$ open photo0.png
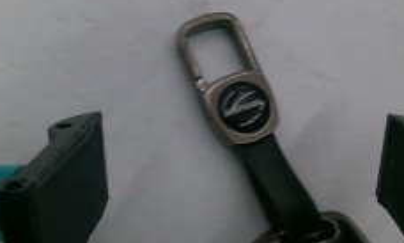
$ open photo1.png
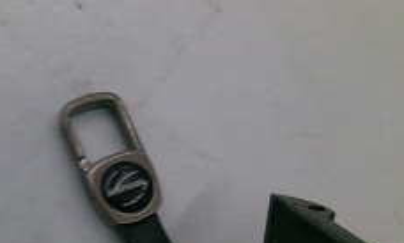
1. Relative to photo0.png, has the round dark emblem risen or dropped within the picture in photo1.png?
dropped
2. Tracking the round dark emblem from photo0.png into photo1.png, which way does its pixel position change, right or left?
left
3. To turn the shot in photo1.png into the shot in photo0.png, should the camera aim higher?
no
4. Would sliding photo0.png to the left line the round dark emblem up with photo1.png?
yes
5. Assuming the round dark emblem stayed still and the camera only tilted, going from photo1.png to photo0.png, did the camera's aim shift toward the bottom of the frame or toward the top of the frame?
toward the bottom of the frame
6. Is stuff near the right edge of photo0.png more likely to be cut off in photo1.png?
no
